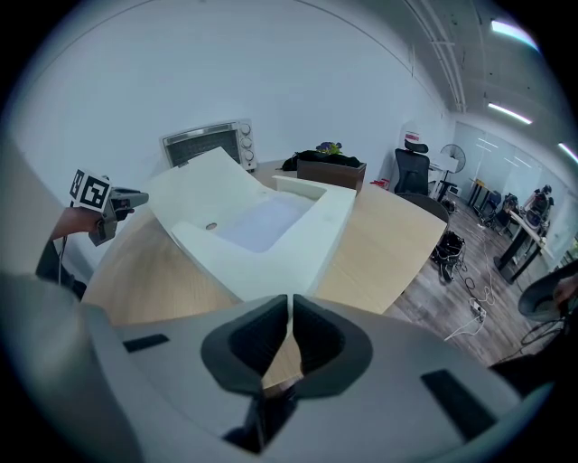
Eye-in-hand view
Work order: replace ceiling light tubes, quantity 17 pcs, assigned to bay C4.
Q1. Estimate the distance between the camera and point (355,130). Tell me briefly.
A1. Depth: 106.7 centimeters.

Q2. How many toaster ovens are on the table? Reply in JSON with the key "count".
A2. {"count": 1}

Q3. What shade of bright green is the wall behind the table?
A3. It isn't green; the wall is white.

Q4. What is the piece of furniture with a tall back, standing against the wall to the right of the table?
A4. A black office chair

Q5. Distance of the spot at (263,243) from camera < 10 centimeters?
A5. No.

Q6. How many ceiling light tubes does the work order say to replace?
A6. 17 pcs

